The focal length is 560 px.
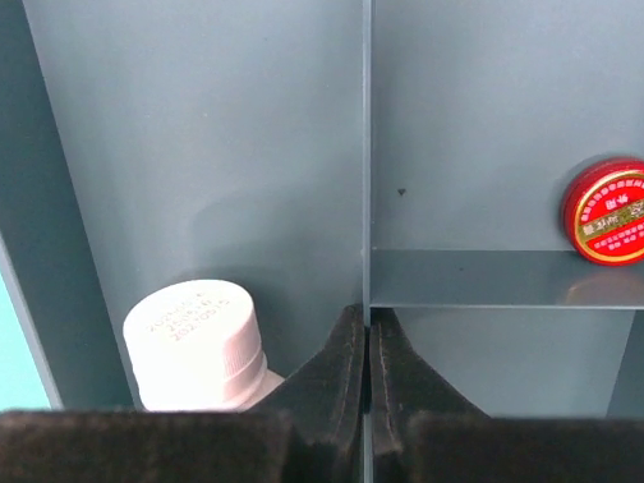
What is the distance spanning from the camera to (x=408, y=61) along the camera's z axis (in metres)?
0.119

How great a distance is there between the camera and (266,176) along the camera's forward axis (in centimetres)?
13.4

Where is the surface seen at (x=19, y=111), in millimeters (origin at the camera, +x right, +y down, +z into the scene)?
(-63, -27, 121)

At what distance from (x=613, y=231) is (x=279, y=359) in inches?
3.67

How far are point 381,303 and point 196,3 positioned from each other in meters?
0.075

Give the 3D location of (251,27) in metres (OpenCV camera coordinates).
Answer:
(-0.015, -0.046, 0.120)

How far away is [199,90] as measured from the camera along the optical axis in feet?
0.418

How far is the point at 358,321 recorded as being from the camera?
0.129m

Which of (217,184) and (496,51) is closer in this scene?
(496,51)

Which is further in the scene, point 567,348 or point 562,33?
point 567,348

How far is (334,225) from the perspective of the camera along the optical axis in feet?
0.450

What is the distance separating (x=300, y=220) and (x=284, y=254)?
11mm

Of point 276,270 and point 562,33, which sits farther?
point 276,270

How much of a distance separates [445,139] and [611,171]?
3.8cm

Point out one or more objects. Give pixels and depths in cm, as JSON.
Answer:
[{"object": "white bottle", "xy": [191, 331], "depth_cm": 12.3}, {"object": "little red round tin", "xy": [620, 210], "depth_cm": 12.2}]

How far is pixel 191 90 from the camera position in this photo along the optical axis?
0.127m

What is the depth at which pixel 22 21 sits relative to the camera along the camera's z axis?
0.396ft

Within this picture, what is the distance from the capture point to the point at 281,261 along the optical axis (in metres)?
0.143
